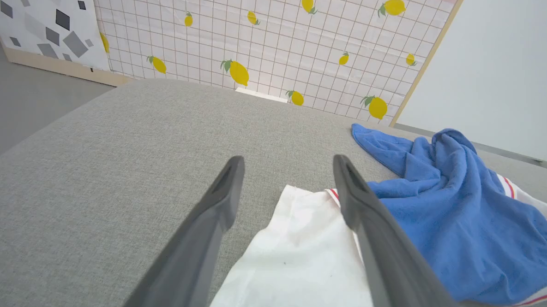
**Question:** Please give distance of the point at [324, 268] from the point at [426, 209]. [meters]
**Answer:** about 0.128 meters

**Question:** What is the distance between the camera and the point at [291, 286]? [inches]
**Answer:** about 6.8 inches

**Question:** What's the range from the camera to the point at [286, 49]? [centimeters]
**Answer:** about 82.8 centimeters

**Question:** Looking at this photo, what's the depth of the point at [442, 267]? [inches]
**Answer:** about 7.5 inches

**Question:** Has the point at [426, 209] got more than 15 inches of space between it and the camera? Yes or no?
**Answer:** no

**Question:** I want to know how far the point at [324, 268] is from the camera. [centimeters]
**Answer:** about 18.3 centimeters

